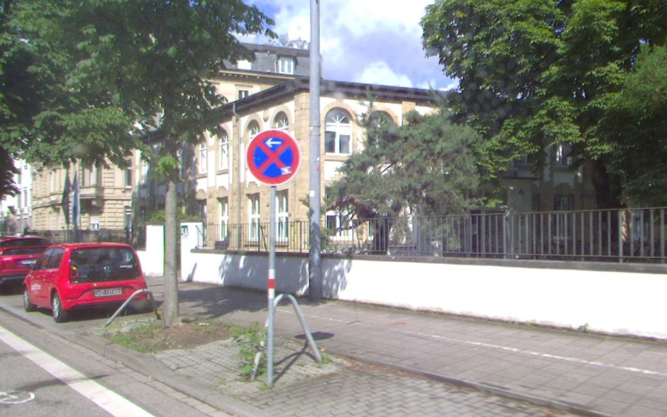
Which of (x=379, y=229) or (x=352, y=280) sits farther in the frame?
(x=379, y=229)

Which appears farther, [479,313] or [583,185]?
[583,185]

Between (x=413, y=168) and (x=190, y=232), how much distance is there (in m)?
7.44

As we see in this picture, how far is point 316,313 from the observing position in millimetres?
9830

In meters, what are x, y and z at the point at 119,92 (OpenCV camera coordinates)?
(-3.18, -1.67, 8.30)

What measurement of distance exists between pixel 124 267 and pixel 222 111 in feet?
13.8

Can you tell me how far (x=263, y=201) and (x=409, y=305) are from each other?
16615 millimetres

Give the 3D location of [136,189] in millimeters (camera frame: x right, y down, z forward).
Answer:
(-13630, -1257, 38274)

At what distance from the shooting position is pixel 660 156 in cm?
1391

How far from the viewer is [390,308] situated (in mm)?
9834

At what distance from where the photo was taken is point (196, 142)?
27.3 ft

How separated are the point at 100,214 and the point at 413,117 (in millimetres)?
36809

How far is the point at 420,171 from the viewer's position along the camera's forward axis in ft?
55.9

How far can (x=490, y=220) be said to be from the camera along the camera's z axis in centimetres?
2545

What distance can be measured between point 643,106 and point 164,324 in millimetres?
11381

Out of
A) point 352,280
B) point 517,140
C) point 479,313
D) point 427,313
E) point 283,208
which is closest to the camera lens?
point 479,313

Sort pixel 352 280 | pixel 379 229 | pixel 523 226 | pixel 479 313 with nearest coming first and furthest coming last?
1. pixel 479 313
2. pixel 352 280
3. pixel 379 229
4. pixel 523 226

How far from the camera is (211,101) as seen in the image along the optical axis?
340 inches

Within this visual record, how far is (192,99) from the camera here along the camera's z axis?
8215 millimetres

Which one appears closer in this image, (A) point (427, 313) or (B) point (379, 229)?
(A) point (427, 313)

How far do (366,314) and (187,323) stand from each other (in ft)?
10.0

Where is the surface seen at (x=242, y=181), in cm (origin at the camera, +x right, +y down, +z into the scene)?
(-453, -131, 2713)

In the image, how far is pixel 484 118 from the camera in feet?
55.3
